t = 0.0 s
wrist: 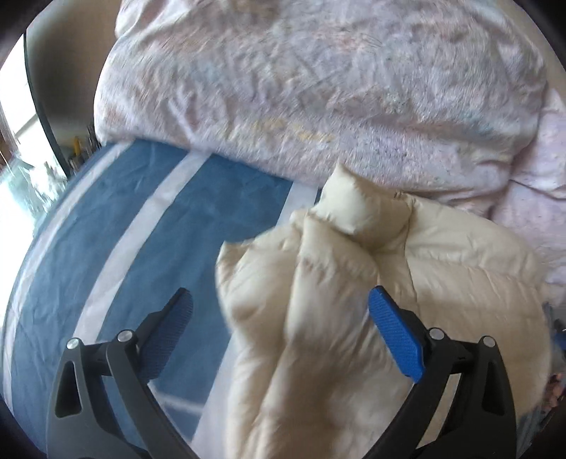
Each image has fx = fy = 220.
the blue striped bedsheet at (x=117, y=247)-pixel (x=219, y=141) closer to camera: the blue striped bedsheet at (x=117, y=247)
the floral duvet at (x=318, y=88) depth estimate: 165 mm
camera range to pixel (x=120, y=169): 202 mm
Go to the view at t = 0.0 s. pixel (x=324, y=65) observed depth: 151 mm
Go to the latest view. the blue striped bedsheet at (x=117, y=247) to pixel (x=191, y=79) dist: 177 mm
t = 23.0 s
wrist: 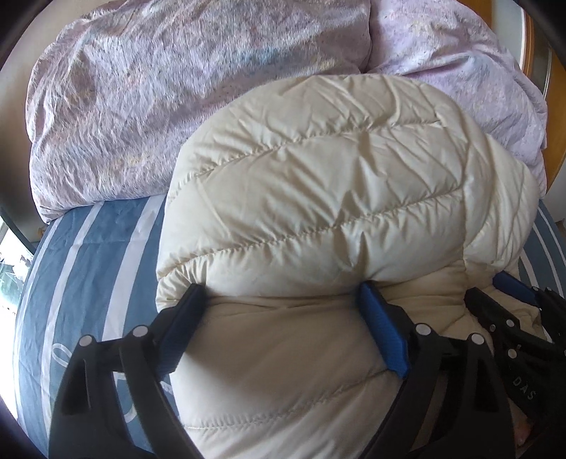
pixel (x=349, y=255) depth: 96 mm
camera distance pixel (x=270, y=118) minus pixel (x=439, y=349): 47 mm
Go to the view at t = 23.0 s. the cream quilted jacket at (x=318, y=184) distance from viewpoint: 94 mm
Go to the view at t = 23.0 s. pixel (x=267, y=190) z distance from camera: 95 mm
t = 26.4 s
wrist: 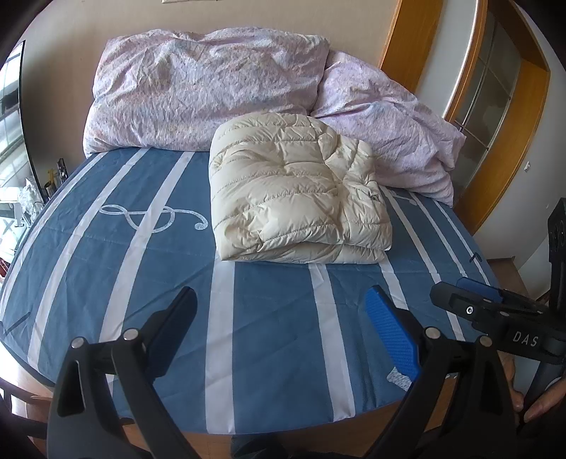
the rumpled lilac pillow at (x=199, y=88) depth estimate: 405 mm
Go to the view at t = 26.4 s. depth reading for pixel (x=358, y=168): 376 mm
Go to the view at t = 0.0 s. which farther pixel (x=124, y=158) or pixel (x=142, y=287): pixel (x=124, y=158)
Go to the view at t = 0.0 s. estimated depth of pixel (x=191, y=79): 165 mm
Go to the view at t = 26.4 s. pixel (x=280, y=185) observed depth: 296 mm
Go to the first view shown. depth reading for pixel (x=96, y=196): 173 mm
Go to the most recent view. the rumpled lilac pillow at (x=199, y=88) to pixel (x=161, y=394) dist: 572 mm
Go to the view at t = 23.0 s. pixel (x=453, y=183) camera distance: 91 mm
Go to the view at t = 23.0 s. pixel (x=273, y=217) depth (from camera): 94 mm
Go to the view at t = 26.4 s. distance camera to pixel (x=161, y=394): 149 mm
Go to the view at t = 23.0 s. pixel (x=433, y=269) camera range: 105 mm
